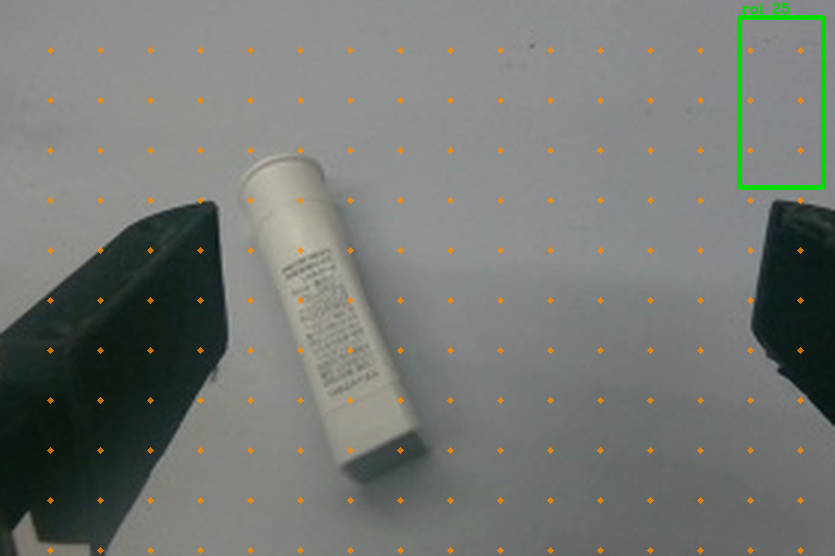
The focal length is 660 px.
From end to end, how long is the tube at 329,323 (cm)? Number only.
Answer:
9.0
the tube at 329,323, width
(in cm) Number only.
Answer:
1.9
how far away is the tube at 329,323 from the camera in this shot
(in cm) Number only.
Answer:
15.7
